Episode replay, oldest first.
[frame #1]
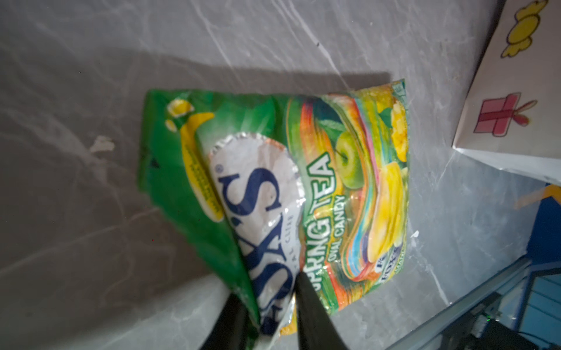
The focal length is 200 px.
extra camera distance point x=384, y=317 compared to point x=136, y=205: 11.4 centimeters
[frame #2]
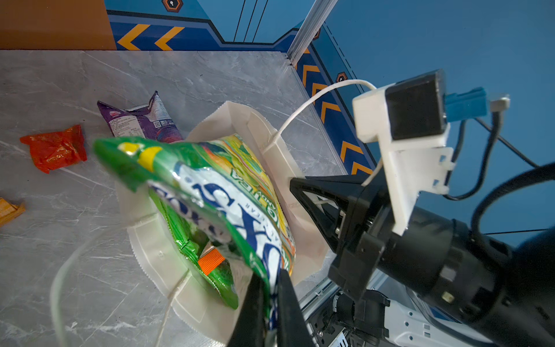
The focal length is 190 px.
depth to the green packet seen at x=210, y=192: 8.0 centimeters
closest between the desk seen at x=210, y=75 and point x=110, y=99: point x=110, y=99
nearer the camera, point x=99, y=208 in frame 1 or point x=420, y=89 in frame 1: point x=99, y=208 in frame 1
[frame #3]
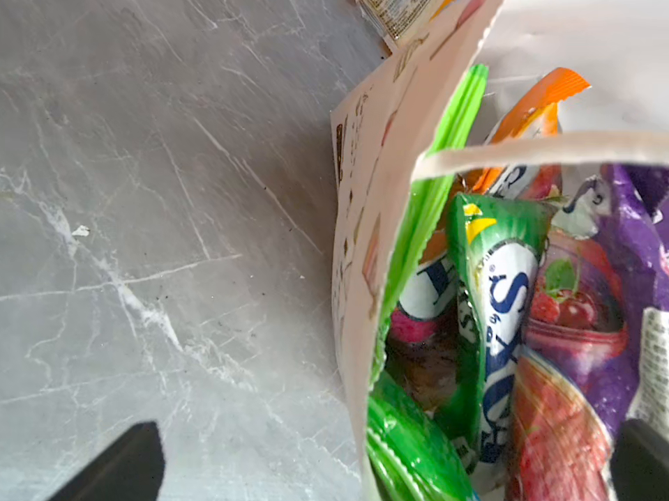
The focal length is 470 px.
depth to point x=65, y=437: 28.2 centimeters
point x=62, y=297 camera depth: 28.3 centimeters
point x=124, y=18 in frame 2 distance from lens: 44.7 centimeters
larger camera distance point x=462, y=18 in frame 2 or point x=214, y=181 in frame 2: point x=462, y=18 in frame 2
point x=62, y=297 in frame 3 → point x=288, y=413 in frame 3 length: 15.1 centimeters
